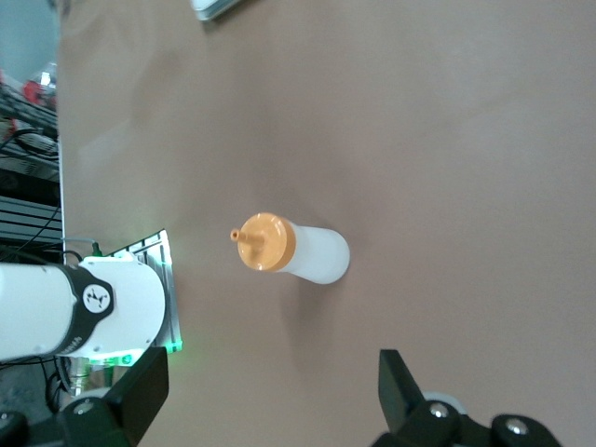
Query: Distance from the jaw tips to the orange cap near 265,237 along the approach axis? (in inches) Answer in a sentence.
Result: For the fingertips to be even with the orange cap near 265,237, the arm must advance 6.5 in.
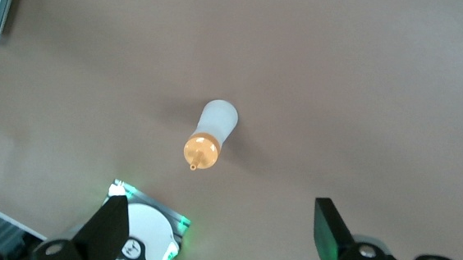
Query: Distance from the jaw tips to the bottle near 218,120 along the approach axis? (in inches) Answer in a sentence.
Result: For the fingertips to be even with the bottle near 218,120, the arm must advance 15.4 in.
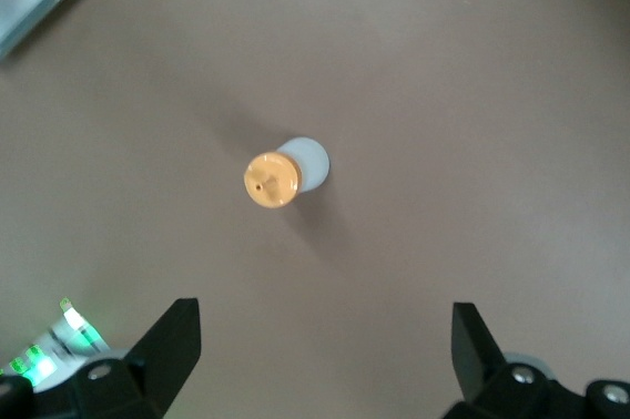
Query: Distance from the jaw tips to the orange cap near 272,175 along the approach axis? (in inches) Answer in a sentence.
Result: For the fingertips to be even with the orange cap near 272,175, the arm must advance 9.6 in.
